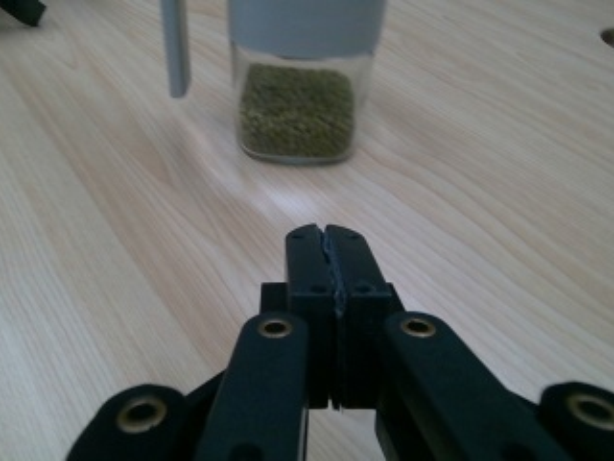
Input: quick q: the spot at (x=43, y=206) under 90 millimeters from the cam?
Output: No.
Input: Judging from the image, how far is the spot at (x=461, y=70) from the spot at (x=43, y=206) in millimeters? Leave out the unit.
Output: 305
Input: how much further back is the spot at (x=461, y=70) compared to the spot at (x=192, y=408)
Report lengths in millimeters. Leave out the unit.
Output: 268
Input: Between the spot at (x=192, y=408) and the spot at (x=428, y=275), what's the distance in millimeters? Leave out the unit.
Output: 165
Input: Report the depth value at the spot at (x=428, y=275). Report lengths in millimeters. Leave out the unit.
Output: 207
